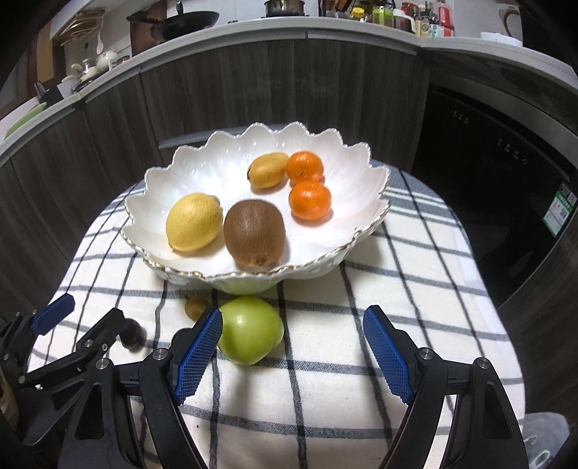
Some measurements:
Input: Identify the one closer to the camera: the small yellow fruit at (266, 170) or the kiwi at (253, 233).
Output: The kiwi
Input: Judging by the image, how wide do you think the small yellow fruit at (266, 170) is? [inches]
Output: 1.8 in
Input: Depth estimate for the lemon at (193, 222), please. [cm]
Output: 18.7 cm
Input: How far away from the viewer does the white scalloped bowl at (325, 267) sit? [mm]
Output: 144 mm
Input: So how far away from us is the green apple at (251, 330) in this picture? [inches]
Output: 5.1 in
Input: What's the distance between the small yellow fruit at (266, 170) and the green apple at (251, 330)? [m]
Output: 0.201 m
